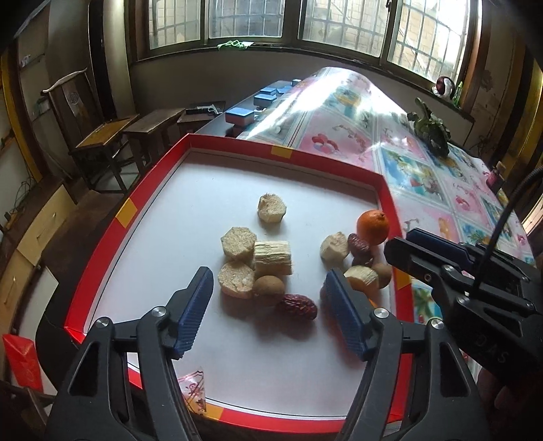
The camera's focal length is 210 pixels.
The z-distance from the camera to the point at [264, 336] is 13.5 cm.
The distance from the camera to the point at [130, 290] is 14.3 cm.
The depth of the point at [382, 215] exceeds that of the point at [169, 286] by 2.8 cm.
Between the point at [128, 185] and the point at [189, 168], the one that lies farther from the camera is the point at [128, 185].
